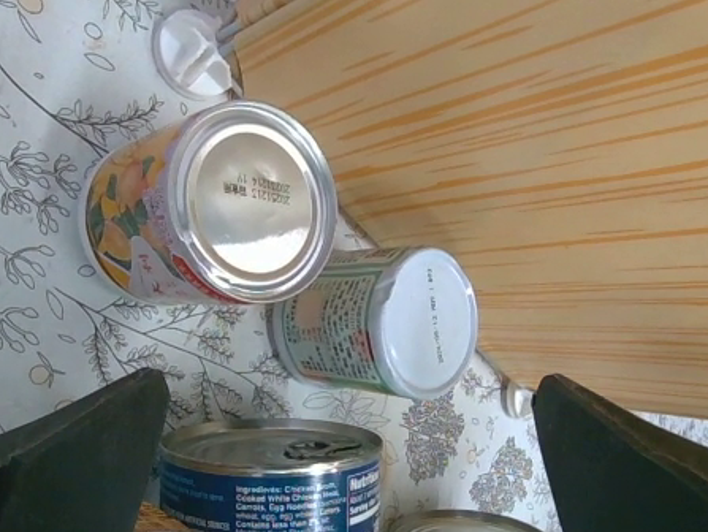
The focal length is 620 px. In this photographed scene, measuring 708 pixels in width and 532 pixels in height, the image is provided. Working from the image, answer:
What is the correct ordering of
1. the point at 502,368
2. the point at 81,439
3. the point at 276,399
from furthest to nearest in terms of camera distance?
the point at 502,368 → the point at 276,399 → the point at 81,439

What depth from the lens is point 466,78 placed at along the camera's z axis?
0.21m

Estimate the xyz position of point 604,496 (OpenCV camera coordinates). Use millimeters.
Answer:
(44, 40, 104)

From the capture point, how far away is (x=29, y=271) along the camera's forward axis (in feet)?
0.72

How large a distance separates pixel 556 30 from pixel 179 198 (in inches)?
4.71

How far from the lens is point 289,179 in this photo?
20.8 centimetres

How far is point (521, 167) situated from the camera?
0.767 feet

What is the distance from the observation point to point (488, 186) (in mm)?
251

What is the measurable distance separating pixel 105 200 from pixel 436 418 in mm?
238

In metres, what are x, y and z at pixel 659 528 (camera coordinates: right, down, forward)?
(0.043, 0.037, 0.084)

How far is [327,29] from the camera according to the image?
21.9 cm

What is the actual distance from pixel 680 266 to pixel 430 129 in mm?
113

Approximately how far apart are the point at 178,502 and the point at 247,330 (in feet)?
0.31

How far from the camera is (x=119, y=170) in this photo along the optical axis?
20.6 cm

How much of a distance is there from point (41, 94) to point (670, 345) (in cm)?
29.1

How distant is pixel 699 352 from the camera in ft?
0.94

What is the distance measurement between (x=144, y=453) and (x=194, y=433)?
0.372 ft

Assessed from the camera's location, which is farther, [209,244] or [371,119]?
[371,119]

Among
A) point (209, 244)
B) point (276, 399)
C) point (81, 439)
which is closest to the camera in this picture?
point (81, 439)

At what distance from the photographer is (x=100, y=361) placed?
0.766 ft

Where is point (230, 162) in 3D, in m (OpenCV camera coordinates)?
(-0.038, -0.032, 0.193)

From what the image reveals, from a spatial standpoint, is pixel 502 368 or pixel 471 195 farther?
pixel 502 368

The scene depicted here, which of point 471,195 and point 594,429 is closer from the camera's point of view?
point 594,429
